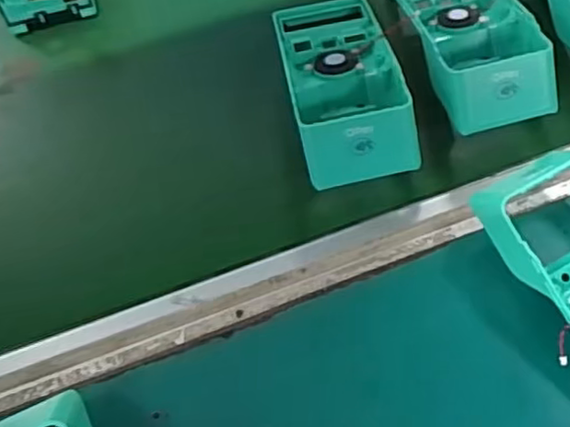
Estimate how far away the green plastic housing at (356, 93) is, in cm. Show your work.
Opposite edges: (329, 0), (371, 181)
Real size ~ 14.0 cm
Apparent size = sqrt((371 - 329)**2 + (181 - 0)**2) = 186 px
Focal length ~ 660 px
Depth = focal length * real size / apparent size = 660 * 14.0 / 186 = 49.7 cm
